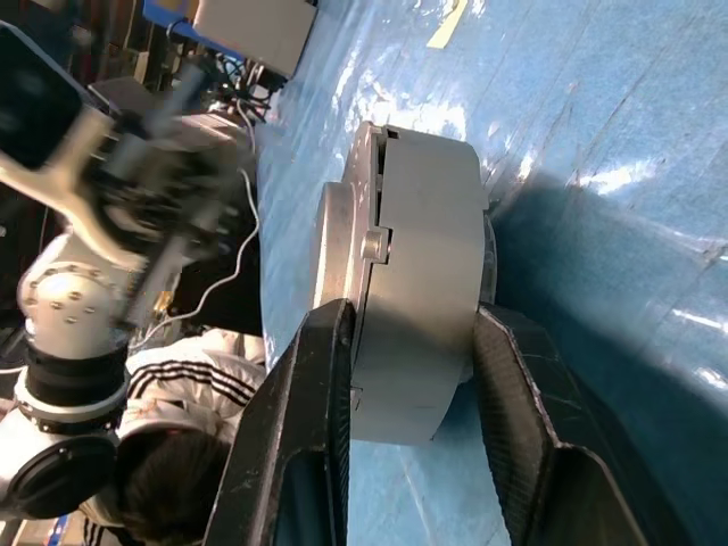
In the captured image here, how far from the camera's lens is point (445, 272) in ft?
0.30

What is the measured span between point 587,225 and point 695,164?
0.02 m

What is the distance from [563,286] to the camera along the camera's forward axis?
107 mm

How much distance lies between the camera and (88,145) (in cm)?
17.3

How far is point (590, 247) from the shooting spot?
4.07 inches

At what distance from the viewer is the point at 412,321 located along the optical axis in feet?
0.30

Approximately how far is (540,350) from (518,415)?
0.44 inches

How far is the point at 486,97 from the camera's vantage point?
0.16 m

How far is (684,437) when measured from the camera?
75mm

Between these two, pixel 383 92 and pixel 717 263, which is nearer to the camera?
pixel 717 263

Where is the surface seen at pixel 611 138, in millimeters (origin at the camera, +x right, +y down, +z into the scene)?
(61, -33, 107)

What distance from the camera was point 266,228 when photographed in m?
0.49

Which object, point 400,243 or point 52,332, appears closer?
point 400,243

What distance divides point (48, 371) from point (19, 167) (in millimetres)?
174

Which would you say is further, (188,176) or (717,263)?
(188,176)

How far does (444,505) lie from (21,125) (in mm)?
190

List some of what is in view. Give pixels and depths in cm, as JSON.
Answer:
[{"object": "motor housing", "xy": [432, 286], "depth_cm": 9.0}]

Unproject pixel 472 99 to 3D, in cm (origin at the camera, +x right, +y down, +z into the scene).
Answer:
(4.5, -6.8, 17.2)
